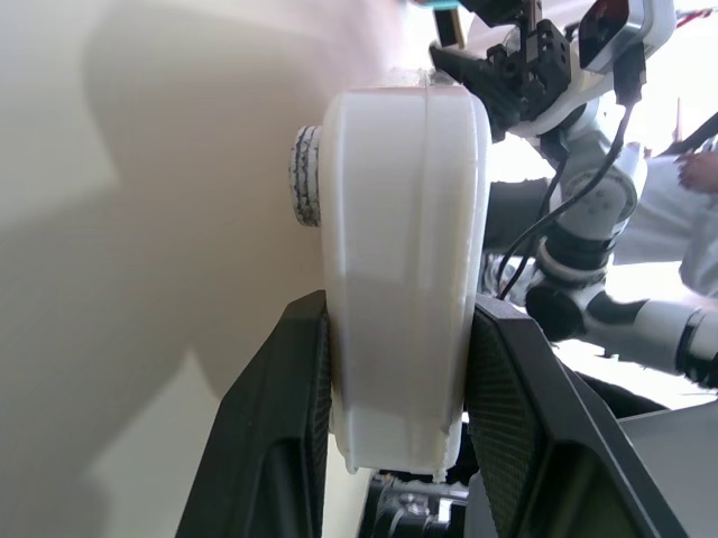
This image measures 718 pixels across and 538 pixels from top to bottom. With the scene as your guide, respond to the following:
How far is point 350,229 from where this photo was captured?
0.237ft

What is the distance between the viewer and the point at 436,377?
0.260 feet

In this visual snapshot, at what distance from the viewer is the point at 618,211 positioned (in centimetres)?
32.7

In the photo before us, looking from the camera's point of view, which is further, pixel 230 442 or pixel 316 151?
pixel 316 151

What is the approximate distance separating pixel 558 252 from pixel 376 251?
35.0cm

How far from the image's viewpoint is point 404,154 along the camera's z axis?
0.070 metres

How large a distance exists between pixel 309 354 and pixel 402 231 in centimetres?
2.4

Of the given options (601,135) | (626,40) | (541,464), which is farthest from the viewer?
(601,135)

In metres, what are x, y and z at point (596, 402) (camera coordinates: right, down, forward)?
(0.034, 0.019, 0.063)

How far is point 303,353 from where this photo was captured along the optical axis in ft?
0.226

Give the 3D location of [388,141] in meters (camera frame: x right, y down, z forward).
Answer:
(0.005, -0.021, 0.070)

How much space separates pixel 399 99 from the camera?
7.2 cm

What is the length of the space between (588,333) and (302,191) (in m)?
0.381

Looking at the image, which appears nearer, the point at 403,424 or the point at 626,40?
the point at 403,424

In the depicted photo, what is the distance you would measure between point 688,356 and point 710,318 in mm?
35

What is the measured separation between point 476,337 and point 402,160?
0.033m

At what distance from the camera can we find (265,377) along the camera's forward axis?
66 millimetres

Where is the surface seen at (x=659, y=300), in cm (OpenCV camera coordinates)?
(25.5, 2.6, 37.0)

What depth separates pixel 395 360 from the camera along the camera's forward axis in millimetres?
79

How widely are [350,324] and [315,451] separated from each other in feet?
0.073

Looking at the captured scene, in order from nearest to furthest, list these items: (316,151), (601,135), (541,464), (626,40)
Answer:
(541,464), (316,151), (626,40), (601,135)

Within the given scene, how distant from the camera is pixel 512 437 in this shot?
0.211 ft

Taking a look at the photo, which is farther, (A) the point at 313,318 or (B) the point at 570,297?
(B) the point at 570,297
